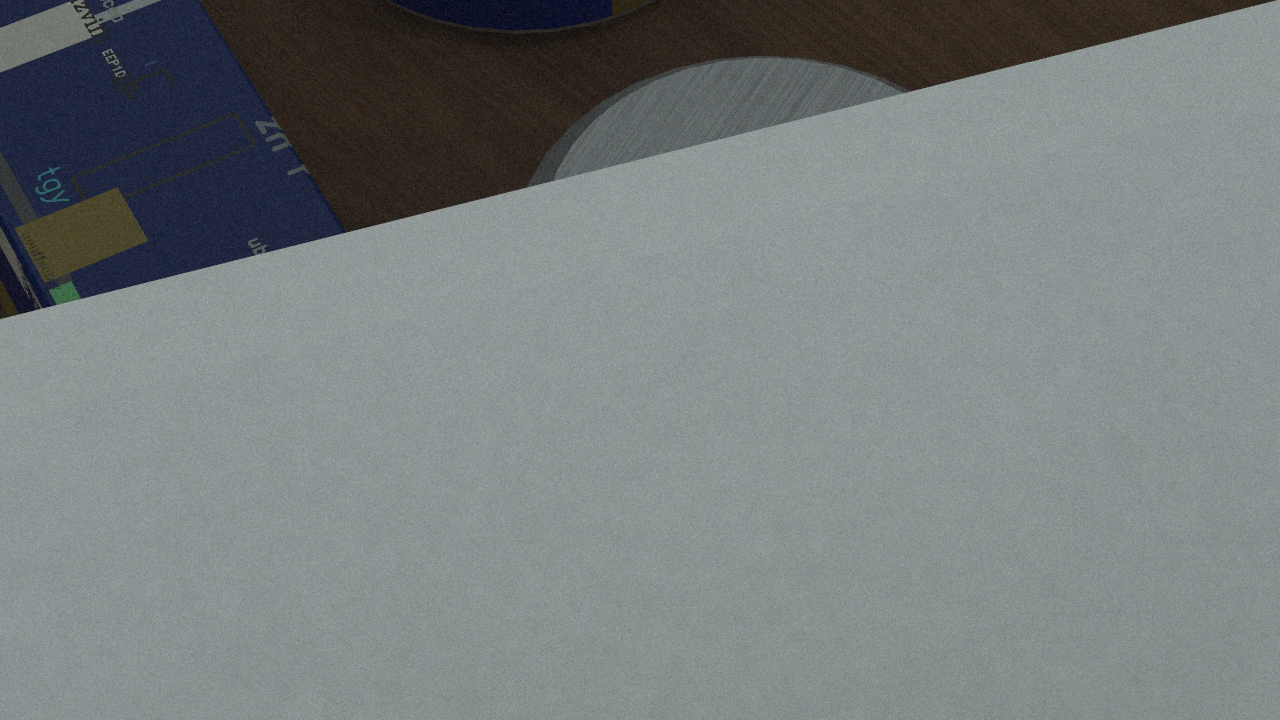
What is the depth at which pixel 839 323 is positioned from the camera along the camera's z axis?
0.920 feet

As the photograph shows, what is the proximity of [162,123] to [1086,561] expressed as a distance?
228 millimetres

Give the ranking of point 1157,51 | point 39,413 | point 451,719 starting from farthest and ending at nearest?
point 451,719 → point 1157,51 → point 39,413

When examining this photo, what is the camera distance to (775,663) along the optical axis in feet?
1.07

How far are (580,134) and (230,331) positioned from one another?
0.485 feet

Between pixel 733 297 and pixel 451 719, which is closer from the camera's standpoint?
pixel 733 297

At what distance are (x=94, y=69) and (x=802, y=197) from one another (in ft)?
0.90

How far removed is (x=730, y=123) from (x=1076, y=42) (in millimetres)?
189

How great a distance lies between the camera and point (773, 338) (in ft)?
0.92

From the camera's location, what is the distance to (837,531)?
1.013ft

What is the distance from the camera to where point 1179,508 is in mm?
327

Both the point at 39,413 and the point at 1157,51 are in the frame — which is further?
the point at 1157,51

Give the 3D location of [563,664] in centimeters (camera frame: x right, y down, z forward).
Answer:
(-0.8, 3.1, 31.2)

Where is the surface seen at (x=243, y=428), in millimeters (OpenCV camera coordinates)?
(-34, 6, 264)

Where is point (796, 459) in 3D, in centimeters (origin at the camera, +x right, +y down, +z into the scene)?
(1.5, 1.0, 29.6)

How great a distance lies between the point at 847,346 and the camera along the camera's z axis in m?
0.28

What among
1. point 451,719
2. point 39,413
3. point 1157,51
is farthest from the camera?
point 451,719

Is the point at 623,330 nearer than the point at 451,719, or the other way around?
the point at 623,330

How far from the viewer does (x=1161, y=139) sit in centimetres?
27.4

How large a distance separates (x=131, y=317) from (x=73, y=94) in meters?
0.26

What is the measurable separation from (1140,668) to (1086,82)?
100mm

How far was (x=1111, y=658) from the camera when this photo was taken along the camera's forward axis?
0.35 m

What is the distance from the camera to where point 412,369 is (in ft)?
0.87
